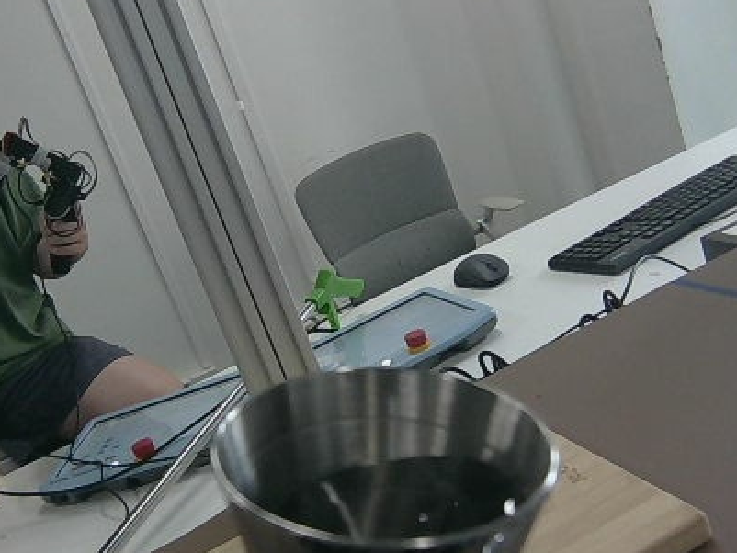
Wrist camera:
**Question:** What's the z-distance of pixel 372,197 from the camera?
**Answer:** around 239 cm

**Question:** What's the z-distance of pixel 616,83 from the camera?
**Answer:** around 253 cm

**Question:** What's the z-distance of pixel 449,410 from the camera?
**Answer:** around 18 cm

